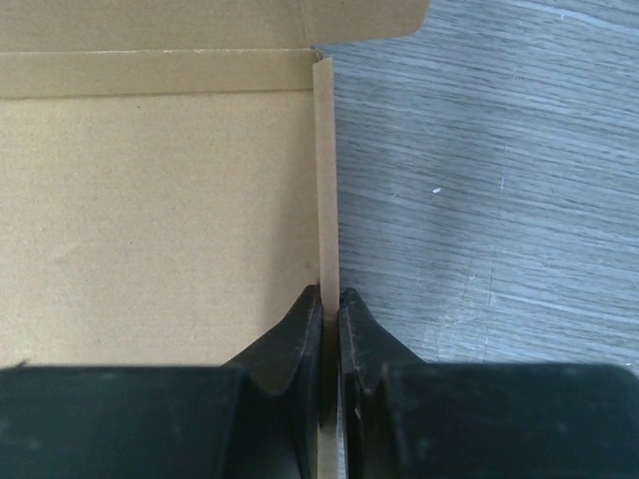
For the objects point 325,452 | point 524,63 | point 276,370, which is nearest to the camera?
point 276,370

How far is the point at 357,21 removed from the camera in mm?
146

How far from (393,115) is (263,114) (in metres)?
0.045

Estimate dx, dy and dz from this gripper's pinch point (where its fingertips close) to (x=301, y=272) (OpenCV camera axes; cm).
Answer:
(-1.0, -0.8, 0.3)

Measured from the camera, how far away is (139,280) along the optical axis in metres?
0.155

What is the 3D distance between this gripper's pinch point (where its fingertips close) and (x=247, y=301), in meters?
0.029

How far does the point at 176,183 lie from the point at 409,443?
0.451 ft

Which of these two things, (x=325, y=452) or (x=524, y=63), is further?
(x=524, y=63)

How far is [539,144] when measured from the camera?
0.146 meters

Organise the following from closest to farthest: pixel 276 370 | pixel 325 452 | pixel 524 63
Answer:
1. pixel 276 370
2. pixel 325 452
3. pixel 524 63

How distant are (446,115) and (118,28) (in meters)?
0.116

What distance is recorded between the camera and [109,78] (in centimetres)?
15.2

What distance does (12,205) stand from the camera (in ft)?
0.514

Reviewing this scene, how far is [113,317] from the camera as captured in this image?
157 millimetres

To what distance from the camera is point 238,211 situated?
0.151 meters

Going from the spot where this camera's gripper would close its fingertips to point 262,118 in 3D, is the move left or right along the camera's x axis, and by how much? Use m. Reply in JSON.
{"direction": "left", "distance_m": 0.023}

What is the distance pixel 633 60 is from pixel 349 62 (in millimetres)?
96

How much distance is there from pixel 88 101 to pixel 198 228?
0.058 m

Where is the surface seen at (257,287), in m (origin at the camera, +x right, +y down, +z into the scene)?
(-0.022, 0.017, 0.153)

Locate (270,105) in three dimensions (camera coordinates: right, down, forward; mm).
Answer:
(-17, -46, 149)

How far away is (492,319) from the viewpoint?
15.2cm

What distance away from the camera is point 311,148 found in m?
0.149

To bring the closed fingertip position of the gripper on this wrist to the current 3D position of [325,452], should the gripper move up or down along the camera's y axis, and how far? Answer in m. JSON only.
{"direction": "down", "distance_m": 0.035}

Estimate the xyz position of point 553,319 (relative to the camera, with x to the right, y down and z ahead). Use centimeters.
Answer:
(8.4, 2.9, 15.1)

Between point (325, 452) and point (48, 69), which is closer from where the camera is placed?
point (325, 452)

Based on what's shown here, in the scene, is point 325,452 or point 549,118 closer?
point 325,452

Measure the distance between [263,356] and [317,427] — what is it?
0.032 metres
